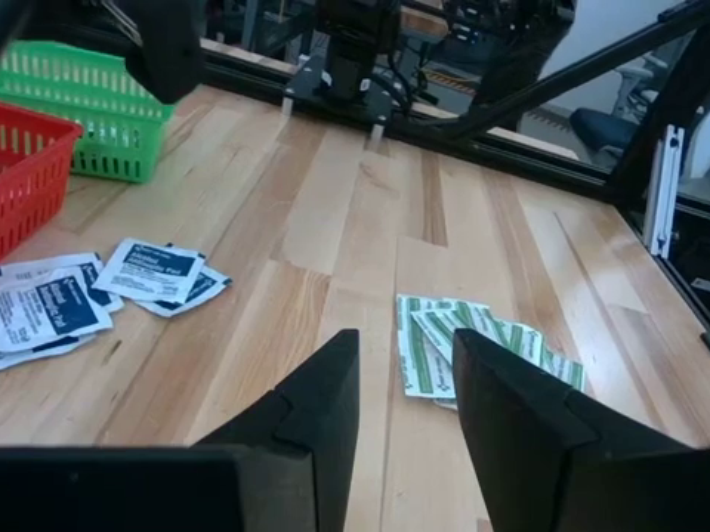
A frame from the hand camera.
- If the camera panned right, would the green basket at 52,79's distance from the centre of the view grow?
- yes
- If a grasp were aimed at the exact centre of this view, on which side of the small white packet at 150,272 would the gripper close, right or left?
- right
